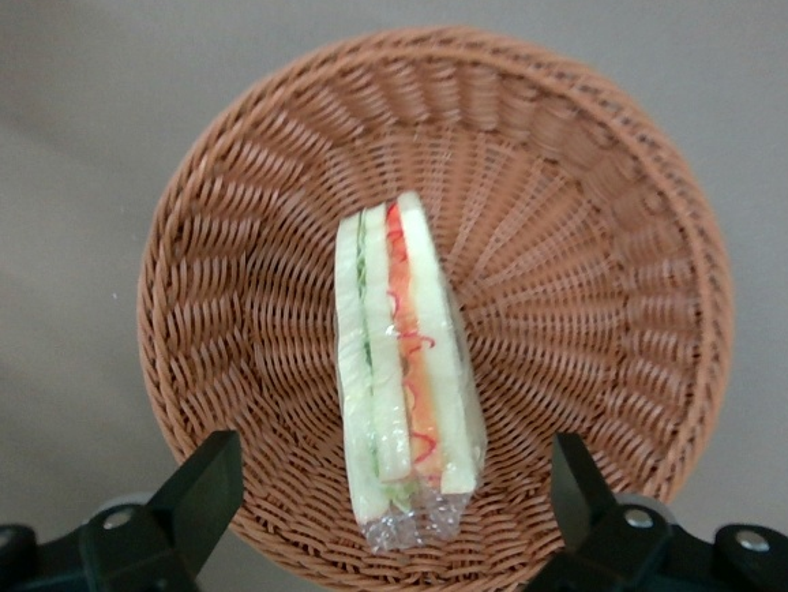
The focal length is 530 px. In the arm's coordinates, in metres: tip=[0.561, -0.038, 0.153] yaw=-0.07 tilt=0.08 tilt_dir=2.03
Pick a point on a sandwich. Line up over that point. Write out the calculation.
Sandwich: at (401, 360)
Going straight down, the gripper lands at: (413, 394)
Offset right in the picture: about -0.005 m
Offset up in the picture: about 0.011 m
Picture right, in the arm's axes = (cos(yaw), sin(yaw)) = (cos(-0.07), sin(-0.07)) = (0.998, -0.070)
Picture up, in the arm's axes = (-sin(yaw), cos(yaw)) = (0.070, 0.998)
Move = offset right * picture right + offset up * picture up = -0.005 * (0.998, -0.070) + 0.011 * (0.070, 0.998) = (-0.004, 0.011) m
Target = tip + move = (0.561, -0.038) + (-0.004, 0.011) = (0.557, -0.027) m
Length of the move = sqrt((-0.004)^2 + 0.011^2) = 0.012 m
Lined up before moving (within 0.02 m)? 0.012 < 0.02, so yes
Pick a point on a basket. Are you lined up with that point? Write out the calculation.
Basket: at (600, 209)
Going straight down, the gripper lands at: (413, 394)
Offset right in the picture: about 0.096 m
Offset up in the picture: about 0.073 m
Picture right, in the arm's axes = (cos(yaw), sin(yaw)) = (cos(-0.07), sin(-0.07)) = (0.998, -0.070)
Picture up, in the arm's axes = (-sin(yaw), cos(yaw)) = (0.070, 0.998)
Move = offset right * picture right + offset up * picture up = 0.096 * (0.998, -0.070) + 0.073 * (0.070, 0.998) = (0.101, 0.066) m
Target = tip + move = (0.561, -0.038) + (0.101, 0.066) = (0.662, 0.028) m
Length of the move = sqrt(0.101^2 + 0.066^2) = 0.121 m
Lined up (within 0.02 m)? 0.121 >= 0.02, so no
